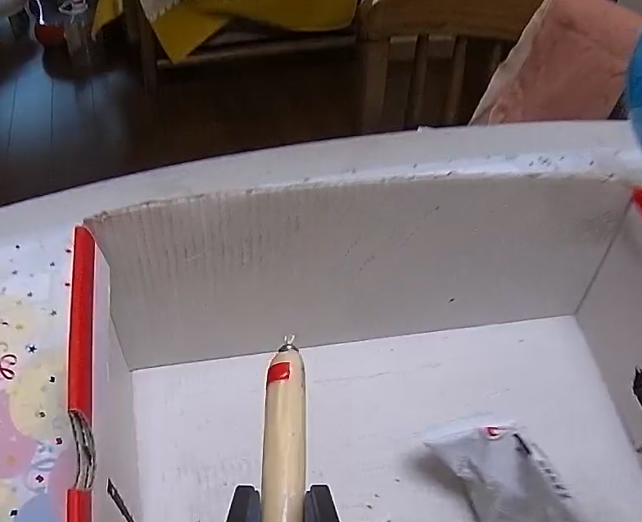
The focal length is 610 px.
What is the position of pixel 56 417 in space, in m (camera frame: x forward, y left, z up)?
(0.299, 0.141, -0.081)

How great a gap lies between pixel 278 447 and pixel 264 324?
0.17 metres

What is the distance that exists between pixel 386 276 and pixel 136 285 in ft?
0.41

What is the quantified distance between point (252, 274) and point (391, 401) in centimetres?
10.2

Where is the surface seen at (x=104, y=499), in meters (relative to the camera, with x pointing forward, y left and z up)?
(0.190, 0.075, -0.081)

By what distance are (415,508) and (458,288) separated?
0.12m

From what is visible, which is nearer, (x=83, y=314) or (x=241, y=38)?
(x=83, y=314)

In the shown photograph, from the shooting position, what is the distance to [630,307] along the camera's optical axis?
312 mm

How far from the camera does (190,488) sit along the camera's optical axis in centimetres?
27.8

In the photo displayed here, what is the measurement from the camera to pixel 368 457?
0.973 ft

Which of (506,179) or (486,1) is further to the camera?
(486,1)

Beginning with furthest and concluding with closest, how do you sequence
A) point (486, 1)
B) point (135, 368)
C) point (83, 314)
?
1. point (486, 1)
2. point (135, 368)
3. point (83, 314)

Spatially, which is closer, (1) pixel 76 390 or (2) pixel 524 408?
(1) pixel 76 390

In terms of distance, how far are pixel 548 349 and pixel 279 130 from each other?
5.134 ft

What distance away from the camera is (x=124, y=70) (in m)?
2.09

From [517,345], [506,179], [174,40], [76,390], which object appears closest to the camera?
[76,390]

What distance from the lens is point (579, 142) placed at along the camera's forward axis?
1.706 feet

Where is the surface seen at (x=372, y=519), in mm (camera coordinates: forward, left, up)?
(273, -26, -122)

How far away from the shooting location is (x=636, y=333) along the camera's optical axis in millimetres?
307

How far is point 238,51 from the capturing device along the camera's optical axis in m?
1.91

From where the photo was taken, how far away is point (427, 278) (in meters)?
0.32

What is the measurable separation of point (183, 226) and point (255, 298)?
6.0 cm

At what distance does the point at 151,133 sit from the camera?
181.3 cm
